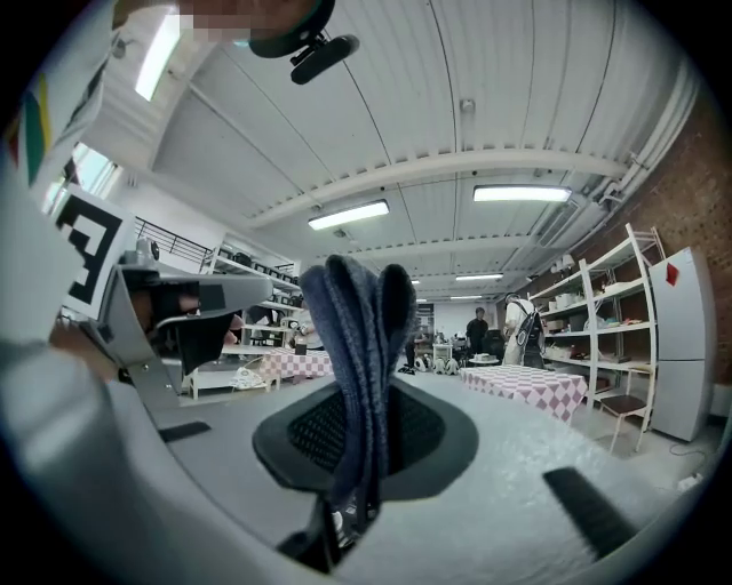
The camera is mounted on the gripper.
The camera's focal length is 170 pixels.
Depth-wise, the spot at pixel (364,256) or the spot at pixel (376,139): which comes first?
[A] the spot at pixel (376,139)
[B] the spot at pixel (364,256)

[A]

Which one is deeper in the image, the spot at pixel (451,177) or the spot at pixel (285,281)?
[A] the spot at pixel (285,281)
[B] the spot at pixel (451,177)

[A]

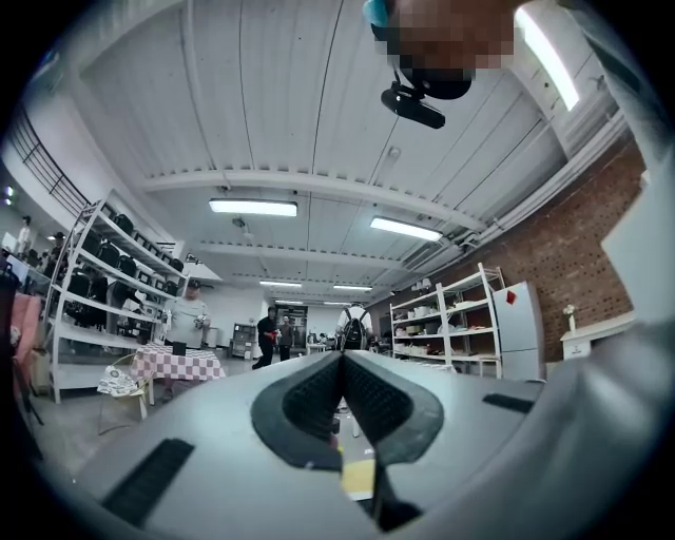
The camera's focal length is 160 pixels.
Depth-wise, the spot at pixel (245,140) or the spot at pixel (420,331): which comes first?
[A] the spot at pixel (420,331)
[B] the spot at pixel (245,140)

[B]

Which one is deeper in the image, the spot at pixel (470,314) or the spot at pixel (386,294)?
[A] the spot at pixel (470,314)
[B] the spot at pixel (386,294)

[B]

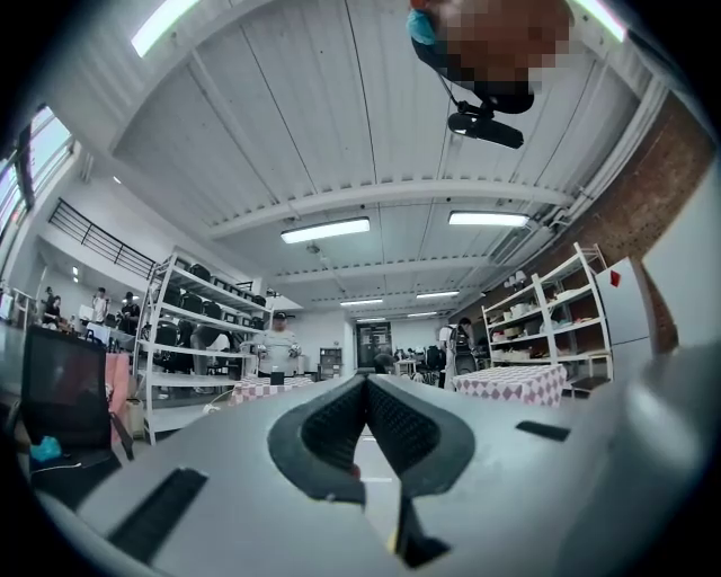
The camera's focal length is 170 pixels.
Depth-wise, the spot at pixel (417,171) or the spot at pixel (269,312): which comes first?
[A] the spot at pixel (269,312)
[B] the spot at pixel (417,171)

[B]

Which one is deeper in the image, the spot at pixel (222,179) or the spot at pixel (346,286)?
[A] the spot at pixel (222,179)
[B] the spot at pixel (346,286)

[B]

